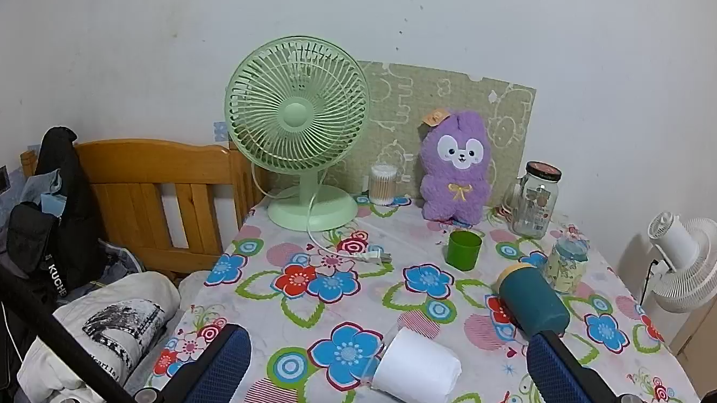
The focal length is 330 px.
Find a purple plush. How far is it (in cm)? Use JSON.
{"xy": [454, 152], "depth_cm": 60.8}
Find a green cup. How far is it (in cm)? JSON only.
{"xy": [463, 246], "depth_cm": 49.2}
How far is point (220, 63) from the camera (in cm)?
56.9
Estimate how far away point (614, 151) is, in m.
0.679
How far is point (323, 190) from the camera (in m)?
0.673
